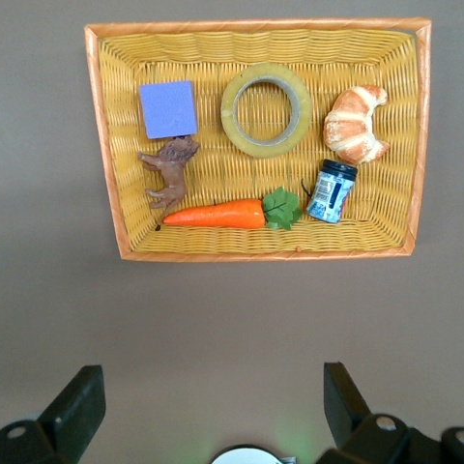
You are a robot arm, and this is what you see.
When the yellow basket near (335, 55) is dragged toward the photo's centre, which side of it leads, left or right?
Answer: Left
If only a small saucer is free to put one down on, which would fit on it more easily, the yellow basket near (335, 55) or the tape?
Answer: The tape
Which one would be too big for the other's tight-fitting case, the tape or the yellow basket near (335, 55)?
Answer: The yellow basket
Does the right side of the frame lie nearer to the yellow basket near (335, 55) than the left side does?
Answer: Yes
